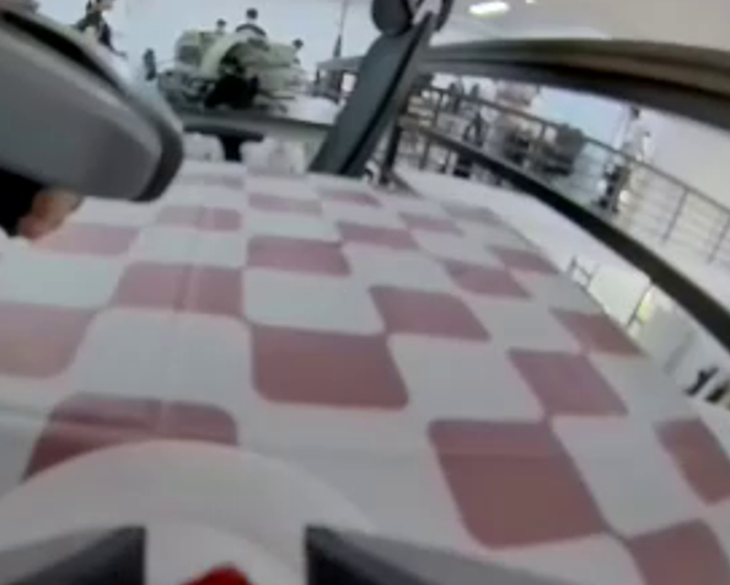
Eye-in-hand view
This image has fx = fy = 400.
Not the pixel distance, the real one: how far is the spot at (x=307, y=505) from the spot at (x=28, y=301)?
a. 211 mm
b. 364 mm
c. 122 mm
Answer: a. 211 mm
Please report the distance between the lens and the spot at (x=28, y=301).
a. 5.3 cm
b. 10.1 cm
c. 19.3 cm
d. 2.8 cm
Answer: c. 19.3 cm
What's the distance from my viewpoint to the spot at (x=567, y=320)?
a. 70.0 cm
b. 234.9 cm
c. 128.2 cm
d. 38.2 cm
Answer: d. 38.2 cm
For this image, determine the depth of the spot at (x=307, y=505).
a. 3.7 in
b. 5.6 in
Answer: b. 5.6 in
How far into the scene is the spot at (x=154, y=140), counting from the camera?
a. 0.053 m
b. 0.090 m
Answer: b. 0.090 m
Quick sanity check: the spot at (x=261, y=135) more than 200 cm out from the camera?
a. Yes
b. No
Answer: b. No
